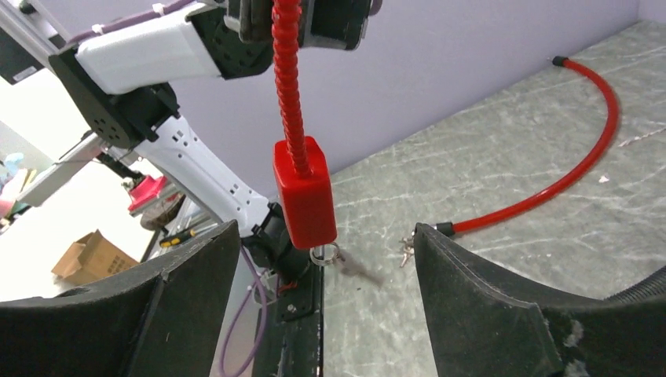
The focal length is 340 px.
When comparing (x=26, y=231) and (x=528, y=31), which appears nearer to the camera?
(x=528, y=31)

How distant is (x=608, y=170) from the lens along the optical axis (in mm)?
452

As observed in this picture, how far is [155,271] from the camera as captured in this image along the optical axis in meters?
0.09

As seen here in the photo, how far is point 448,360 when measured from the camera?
0.327ft

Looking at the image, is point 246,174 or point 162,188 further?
point 162,188

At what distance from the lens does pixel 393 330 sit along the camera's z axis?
1.475 feet

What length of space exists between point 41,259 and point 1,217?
15.00 inches

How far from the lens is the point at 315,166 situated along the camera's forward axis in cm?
11.7

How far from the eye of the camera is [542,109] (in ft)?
1.98

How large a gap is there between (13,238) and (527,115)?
3068 millimetres

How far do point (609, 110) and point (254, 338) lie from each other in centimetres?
66.7

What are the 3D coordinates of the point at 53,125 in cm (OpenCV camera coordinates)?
(-227.0, -48.9, 267.2)

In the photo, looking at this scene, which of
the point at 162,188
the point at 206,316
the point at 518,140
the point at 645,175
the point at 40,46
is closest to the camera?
the point at 206,316

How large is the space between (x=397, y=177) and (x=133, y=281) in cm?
62.3

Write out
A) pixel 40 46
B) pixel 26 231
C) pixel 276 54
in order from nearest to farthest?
pixel 276 54 < pixel 40 46 < pixel 26 231

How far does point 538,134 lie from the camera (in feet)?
1.85

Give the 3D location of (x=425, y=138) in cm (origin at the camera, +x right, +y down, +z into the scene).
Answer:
(18.4, -10.3, 72.7)

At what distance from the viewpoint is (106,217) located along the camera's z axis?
2.95 metres

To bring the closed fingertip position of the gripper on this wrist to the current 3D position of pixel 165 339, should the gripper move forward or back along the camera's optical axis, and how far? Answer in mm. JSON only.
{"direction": "back", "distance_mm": 64}

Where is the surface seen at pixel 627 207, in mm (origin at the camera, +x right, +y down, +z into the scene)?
(346, 25, 404)

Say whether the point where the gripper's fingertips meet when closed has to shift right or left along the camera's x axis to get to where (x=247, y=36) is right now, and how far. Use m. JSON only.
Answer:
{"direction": "left", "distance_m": 0.018}

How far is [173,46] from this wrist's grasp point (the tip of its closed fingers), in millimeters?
247

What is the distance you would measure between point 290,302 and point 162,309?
0.52 metres

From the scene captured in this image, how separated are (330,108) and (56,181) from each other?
708 mm

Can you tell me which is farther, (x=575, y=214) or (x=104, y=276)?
(x=104, y=276)

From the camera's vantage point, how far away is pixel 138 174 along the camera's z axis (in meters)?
1.37

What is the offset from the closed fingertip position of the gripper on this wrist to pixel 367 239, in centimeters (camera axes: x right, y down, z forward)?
(5.5, 7.3, 45.2)
